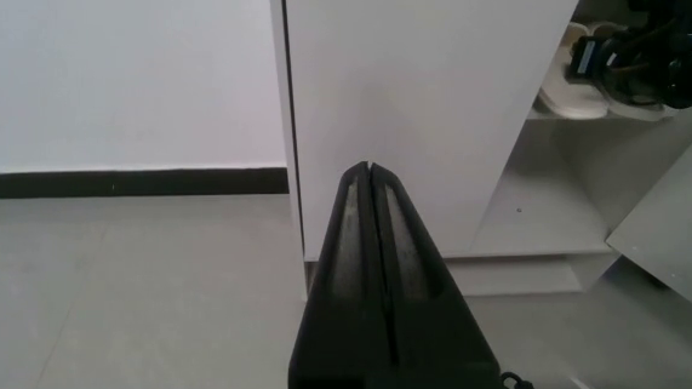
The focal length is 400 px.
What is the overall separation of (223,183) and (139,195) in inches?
6.02

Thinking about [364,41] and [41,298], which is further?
[41,298]

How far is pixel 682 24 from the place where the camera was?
294 mm

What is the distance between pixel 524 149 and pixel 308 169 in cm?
40.7

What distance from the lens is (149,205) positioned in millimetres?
683

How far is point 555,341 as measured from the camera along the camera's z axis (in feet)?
1.890

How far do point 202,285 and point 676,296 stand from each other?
74.5 centimetres

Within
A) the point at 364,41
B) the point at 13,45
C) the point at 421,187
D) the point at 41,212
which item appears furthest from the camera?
the point at 41,212

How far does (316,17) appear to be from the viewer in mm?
270

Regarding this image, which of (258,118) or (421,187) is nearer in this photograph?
(421,187)

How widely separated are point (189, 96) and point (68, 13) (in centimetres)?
17.2

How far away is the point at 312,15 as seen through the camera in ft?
0.882

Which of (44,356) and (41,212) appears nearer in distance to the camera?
(44,356)

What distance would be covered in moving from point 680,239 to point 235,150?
24.00 inches

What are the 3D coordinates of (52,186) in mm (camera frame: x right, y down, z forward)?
(-507, -15, 661)

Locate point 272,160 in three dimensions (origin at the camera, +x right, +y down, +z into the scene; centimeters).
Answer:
(-12.6, -5.8, 66.8)

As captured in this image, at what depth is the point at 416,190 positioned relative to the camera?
407mm

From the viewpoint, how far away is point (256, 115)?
1.977ft

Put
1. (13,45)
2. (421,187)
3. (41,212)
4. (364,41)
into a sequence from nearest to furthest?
(364,41) < (421,187) < (13,45) < (41,212)

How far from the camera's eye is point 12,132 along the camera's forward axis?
594 mm

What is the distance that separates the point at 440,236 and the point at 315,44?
0.914 feet

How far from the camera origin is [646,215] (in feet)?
1.533

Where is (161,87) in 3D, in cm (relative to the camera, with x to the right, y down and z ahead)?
(-26.7, -15.5, 56.0)
